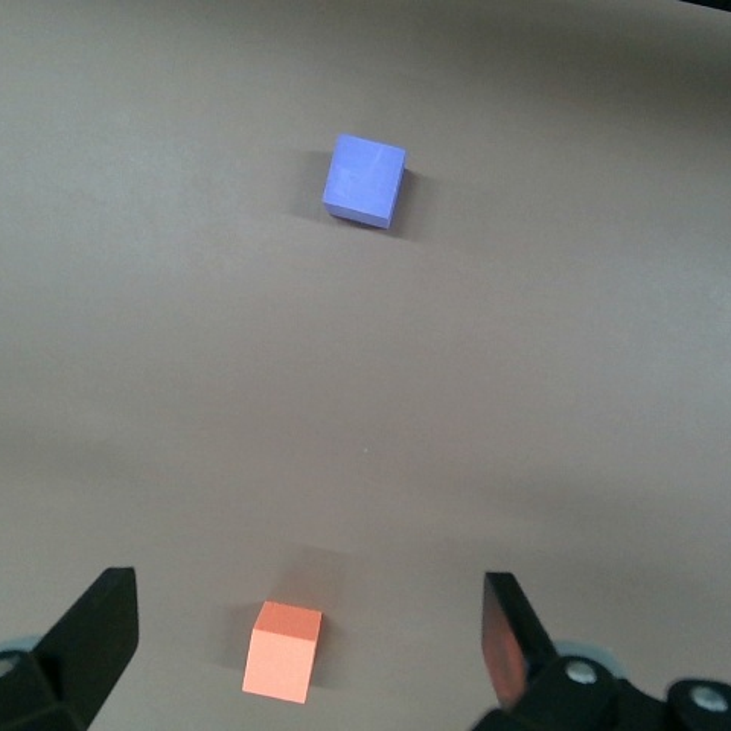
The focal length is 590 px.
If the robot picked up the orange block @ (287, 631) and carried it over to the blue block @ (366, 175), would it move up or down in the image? up
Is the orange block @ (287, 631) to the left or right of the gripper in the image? left
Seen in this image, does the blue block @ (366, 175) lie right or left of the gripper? right
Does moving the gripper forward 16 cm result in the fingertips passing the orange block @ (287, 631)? nope
